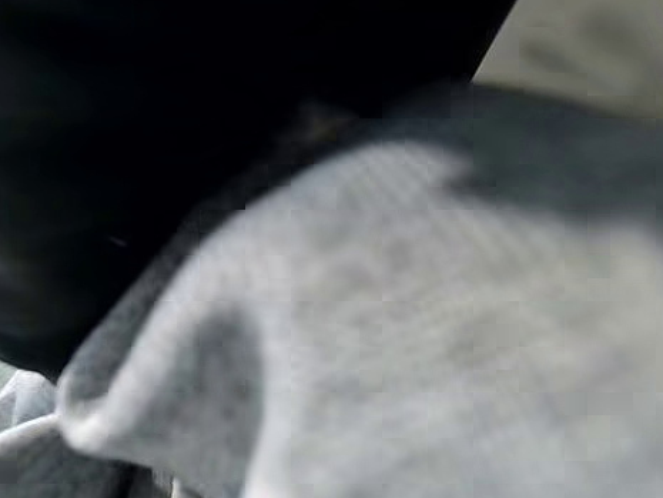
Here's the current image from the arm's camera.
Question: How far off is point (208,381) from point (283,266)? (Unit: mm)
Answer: 20

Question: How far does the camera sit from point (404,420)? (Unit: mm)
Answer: 53

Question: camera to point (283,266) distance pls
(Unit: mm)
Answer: 63

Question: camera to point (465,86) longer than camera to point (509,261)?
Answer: yes

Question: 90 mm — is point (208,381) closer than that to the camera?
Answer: yes

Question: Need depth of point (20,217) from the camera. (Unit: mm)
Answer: 58

